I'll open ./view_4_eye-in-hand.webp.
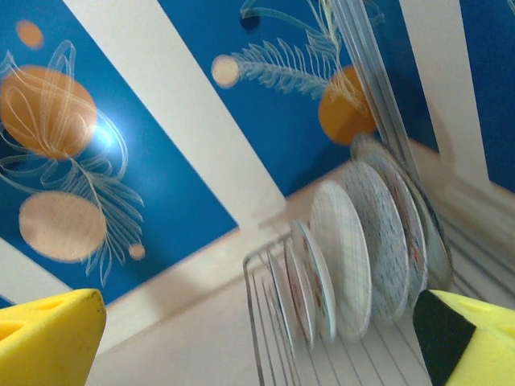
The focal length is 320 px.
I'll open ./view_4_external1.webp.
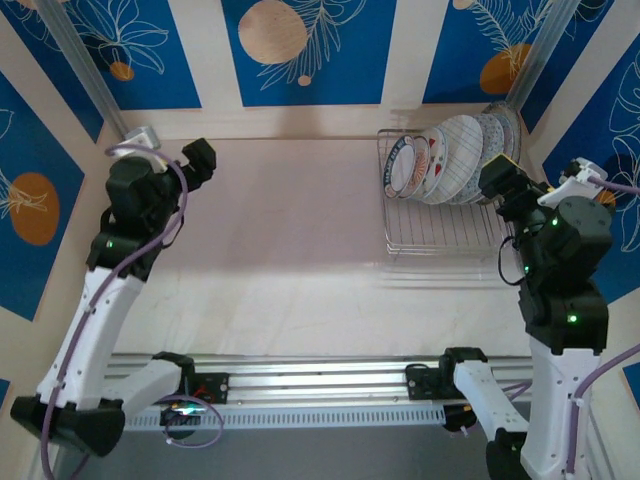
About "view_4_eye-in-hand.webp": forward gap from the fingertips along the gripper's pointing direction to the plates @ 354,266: 28.9 centimeters.
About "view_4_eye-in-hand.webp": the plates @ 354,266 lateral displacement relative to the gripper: Right 13.7 centimeters.
